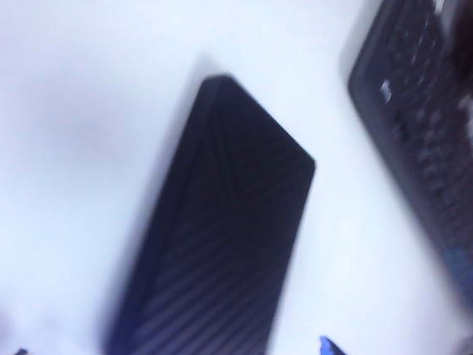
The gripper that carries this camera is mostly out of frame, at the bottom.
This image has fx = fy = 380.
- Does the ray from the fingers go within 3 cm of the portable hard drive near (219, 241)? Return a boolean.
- true
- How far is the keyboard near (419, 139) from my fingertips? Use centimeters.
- 26.3 cm from the fingertips.
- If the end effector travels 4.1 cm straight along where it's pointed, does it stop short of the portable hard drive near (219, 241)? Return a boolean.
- true
